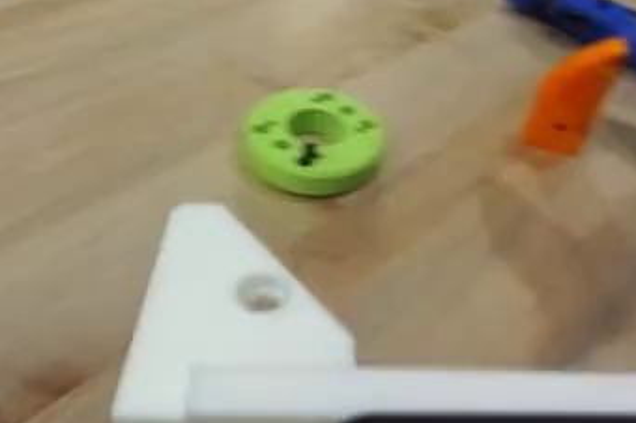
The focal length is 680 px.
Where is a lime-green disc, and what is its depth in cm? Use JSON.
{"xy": [313, 139], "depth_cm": 44.1}
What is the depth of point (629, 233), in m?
0.421
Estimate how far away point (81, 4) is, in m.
0.538
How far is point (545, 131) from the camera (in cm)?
46.5
